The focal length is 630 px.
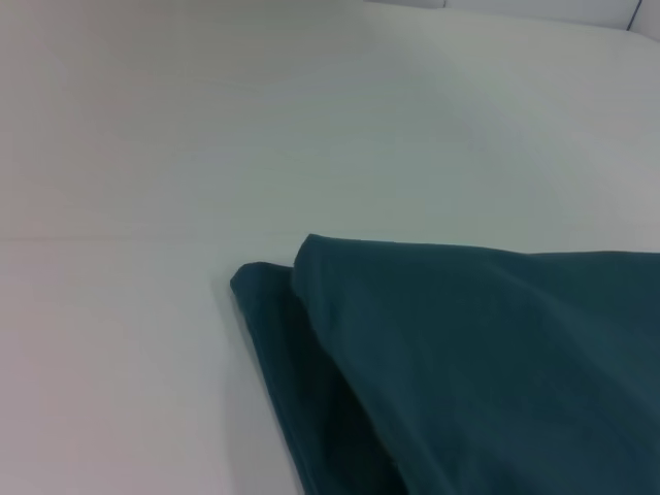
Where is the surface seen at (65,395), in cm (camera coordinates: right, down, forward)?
(-10.2, 5.7, 25.1)

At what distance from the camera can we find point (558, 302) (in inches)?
14.42

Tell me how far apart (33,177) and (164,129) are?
0.111 m

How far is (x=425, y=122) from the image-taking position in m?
0.569

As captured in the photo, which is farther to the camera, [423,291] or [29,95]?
[29,95]

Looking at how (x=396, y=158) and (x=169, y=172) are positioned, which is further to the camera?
(x=396, y=158)

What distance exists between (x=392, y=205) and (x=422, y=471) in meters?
0.217

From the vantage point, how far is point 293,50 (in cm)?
66.9

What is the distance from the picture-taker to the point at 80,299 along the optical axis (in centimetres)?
29.7

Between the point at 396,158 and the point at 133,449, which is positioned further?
the point at 396,158

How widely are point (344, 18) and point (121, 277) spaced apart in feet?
1.986

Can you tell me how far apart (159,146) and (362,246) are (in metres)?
0.164

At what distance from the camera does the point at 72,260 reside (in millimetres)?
319

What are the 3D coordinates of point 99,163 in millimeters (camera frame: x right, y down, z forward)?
(-142, -56, 401)

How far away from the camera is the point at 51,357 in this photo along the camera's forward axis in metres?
0.265

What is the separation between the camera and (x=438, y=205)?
44.1 cm

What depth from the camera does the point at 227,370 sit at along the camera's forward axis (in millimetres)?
278

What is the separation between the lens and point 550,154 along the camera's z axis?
562mm

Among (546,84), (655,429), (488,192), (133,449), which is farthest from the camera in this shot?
(546,84)

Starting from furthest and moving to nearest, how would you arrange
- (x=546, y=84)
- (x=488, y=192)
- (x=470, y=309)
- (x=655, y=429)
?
(x=546, y=84)
(x=488, y=192)
(x=470, y=309)
(x=655, y=429)

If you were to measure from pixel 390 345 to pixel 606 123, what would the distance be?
48.1 centimetres

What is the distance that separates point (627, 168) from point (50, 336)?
19.75 inches

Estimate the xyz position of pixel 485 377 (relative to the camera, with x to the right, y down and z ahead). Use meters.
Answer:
(0.077, 0.060, 0.300)
